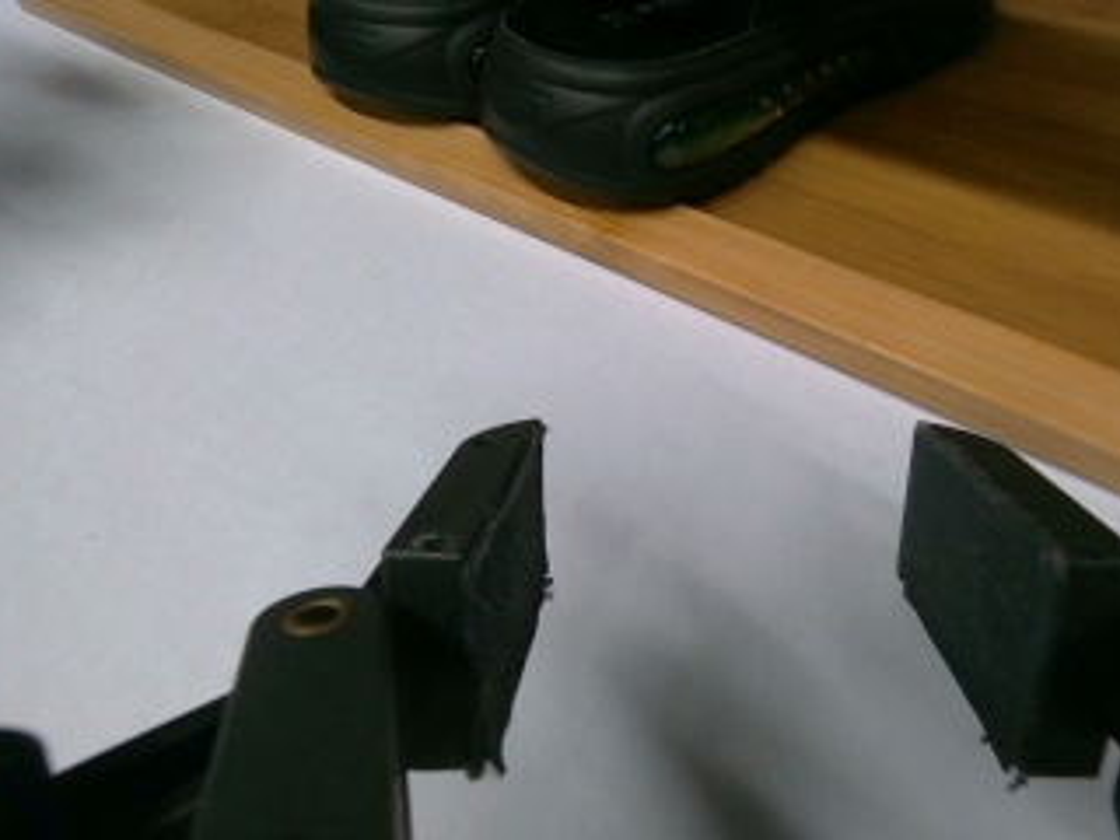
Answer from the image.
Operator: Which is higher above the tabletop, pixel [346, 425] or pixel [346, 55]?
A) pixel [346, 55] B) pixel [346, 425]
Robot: A) pixel [346, 55]
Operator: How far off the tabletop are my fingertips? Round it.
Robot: 3 cm
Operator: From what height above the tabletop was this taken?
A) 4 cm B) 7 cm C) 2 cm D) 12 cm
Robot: D) 12 cm
